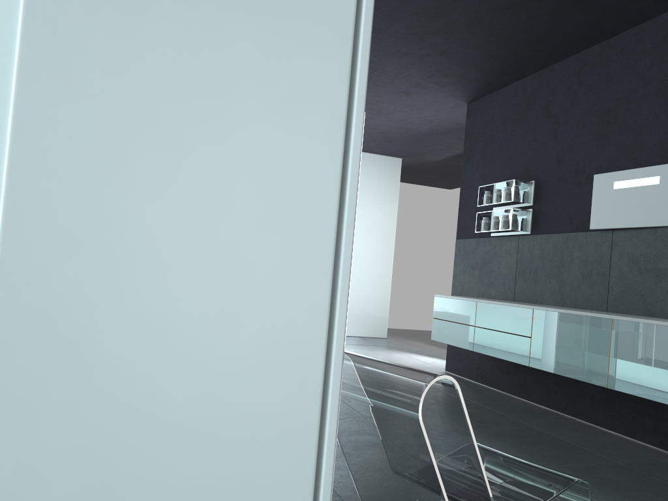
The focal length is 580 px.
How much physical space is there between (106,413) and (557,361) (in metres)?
4.90

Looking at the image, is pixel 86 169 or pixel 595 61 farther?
pixel 595 61

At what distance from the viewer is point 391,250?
12039mm

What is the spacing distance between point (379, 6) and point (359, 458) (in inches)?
174

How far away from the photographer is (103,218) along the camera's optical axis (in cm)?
64

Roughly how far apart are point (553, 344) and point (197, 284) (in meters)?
4.88

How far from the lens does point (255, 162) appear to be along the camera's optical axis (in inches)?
27.2

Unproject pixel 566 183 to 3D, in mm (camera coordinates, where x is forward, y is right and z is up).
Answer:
(6141, 2469, 844)

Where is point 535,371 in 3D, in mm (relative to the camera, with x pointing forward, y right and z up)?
(6343, 2207, -1189)

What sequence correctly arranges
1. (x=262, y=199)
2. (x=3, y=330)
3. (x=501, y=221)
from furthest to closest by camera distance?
(x=501, y=221) → (x=262, y=199) → (x=3, y=330)

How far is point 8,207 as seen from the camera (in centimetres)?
61

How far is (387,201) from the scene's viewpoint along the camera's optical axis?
11998 mm

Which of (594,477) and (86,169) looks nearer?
(86,169)

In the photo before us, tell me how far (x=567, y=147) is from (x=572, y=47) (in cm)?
102

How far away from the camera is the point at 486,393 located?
6716 millimetres

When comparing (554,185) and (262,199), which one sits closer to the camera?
(262,199)

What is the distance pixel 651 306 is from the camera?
4982 mm

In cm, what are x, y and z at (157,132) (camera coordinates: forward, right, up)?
(65, -20, 15)

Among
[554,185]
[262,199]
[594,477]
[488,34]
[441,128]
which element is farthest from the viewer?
[441,128]

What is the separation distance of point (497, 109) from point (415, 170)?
19.3 ft

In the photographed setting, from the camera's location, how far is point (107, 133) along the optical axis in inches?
25.1

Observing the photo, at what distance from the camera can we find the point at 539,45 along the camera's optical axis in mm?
6058

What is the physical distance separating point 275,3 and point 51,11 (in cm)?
25
